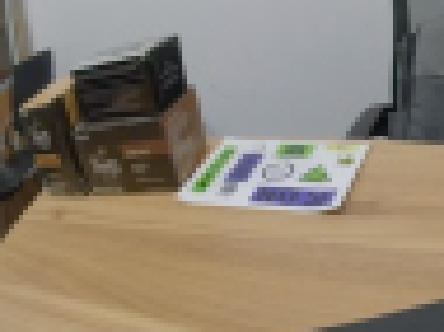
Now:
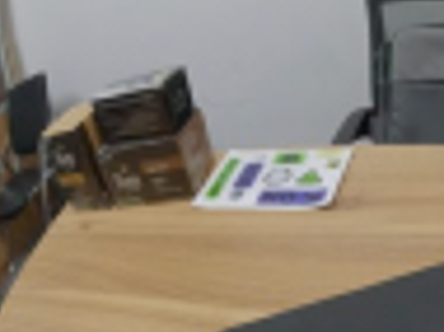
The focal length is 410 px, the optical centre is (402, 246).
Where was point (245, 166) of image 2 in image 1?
[242, 156]
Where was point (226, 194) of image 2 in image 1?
[216, 187]
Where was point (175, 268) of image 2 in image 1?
[146, 275]
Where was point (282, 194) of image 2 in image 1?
[282, 191]
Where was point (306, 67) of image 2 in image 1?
[321, 60]
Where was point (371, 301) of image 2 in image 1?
out of view
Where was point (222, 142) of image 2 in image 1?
[229, 133]
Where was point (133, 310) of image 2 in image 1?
[94, 322]
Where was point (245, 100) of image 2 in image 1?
[255, 91]
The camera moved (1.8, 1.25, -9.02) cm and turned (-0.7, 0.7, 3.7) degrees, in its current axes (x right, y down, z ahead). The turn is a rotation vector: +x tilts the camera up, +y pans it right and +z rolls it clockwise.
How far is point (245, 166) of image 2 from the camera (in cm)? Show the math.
In image 1: (242, 156)
Lens distortion: too large to triangulate
Depth by eye ~ 57.2 cm
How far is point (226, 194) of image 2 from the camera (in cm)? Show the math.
In image 1: (216, 187)
Lens distortion: too large to triangulate
Depth by eye ~ 52.0 cm
